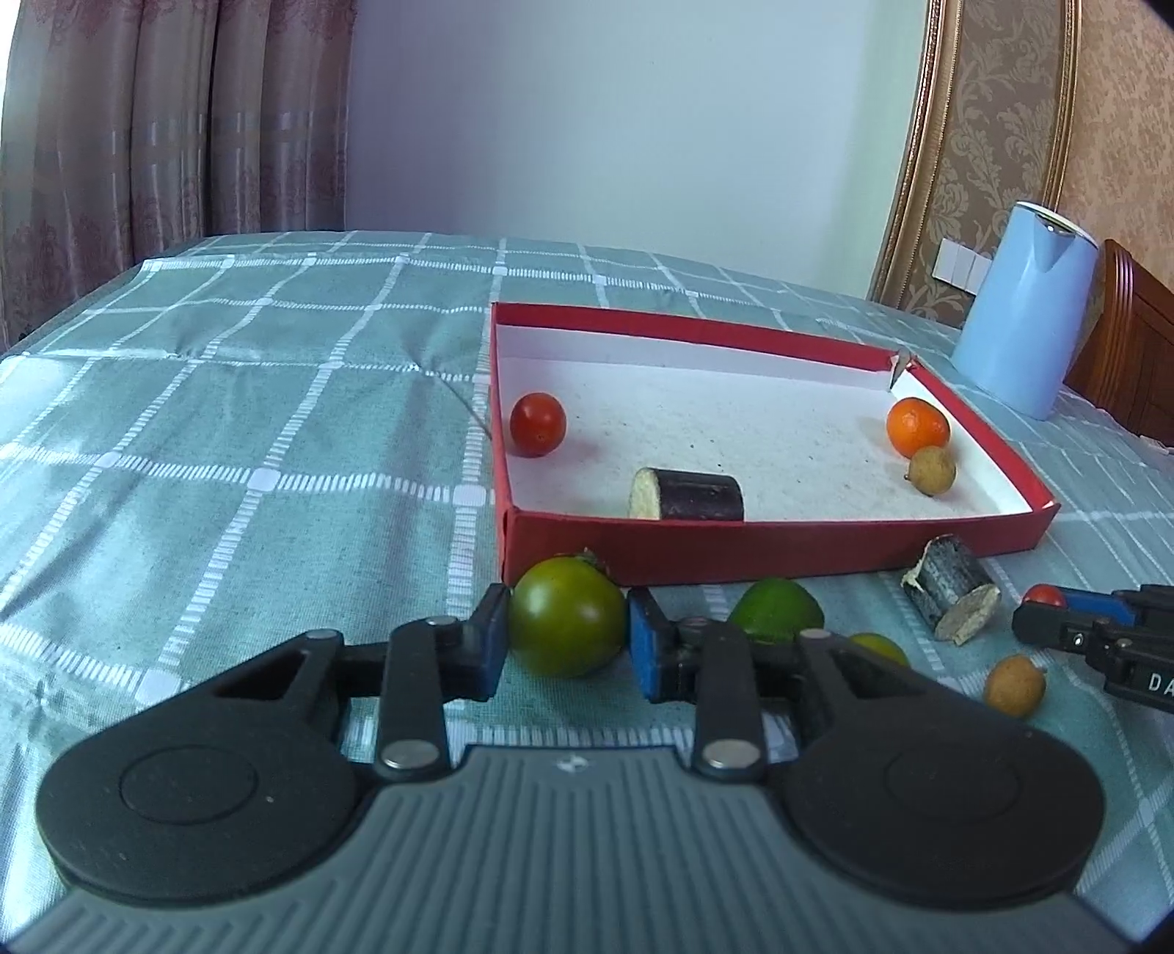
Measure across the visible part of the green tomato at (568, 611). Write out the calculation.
Actual size ≈ 3.3 cm
Opposite edges: (568, 555), (568, 679)
Apparent size = 679 - 555 = 124 px
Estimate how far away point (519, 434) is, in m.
0.232
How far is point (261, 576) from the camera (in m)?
0.162
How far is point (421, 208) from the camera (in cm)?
112.4
